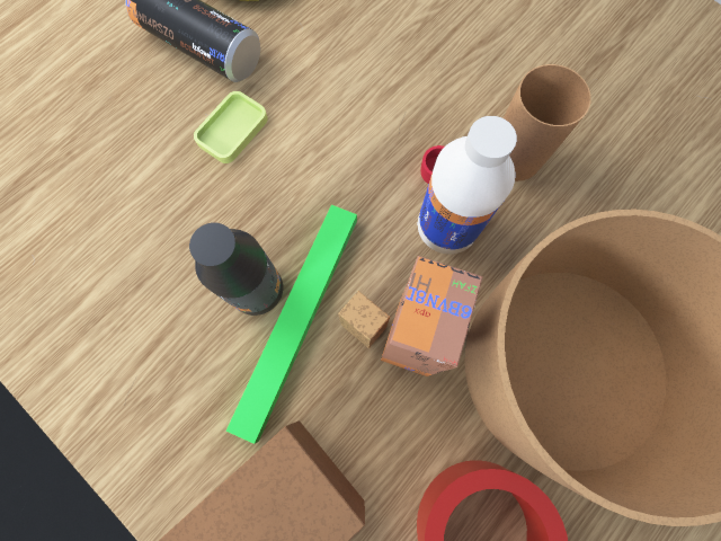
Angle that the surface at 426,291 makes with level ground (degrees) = 0°
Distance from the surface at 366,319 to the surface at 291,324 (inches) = 3 in
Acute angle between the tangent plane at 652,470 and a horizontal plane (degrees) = 86°
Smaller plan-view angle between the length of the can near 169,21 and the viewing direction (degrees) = 56°
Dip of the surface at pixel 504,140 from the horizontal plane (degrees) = 0°
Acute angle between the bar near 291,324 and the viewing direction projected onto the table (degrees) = 23°
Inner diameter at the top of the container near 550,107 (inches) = 2 in
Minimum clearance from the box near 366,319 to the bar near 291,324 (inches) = 1 in
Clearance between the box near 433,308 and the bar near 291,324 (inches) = 3 in
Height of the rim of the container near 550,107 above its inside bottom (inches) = 4 in
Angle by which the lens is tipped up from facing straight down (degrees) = 15°
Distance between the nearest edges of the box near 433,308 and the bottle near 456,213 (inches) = 2 in
